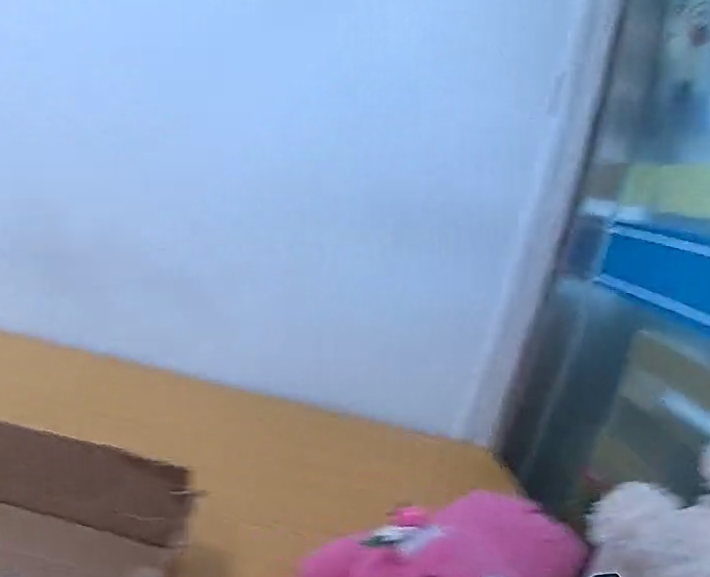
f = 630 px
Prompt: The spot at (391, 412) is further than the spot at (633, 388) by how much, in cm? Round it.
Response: 19 cm

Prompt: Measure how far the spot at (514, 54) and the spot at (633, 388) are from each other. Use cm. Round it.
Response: 56 cm

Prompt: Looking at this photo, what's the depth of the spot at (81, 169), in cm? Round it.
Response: 91 cm

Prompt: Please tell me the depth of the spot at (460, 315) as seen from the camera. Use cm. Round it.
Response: 105 cm

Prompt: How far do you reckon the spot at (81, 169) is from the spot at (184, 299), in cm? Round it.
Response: 27 cm

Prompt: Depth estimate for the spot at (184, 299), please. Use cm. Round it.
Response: 98 cm

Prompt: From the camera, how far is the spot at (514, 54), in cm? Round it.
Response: 98 cm

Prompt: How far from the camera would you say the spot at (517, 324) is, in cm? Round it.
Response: 106 cm

